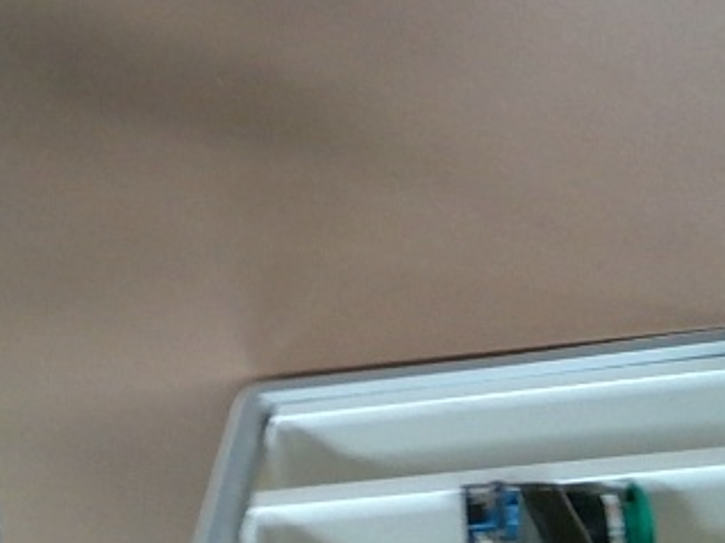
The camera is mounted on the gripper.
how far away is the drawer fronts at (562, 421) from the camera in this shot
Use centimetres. 45.8 centimetres.
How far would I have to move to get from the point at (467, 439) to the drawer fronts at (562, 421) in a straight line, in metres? 0.049 metres.
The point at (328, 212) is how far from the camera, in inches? 17.2 inches.
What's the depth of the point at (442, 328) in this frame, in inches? 18.4 inches.
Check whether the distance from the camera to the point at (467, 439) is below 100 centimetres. Yes.
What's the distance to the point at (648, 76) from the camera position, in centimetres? 39.1 centimetres.
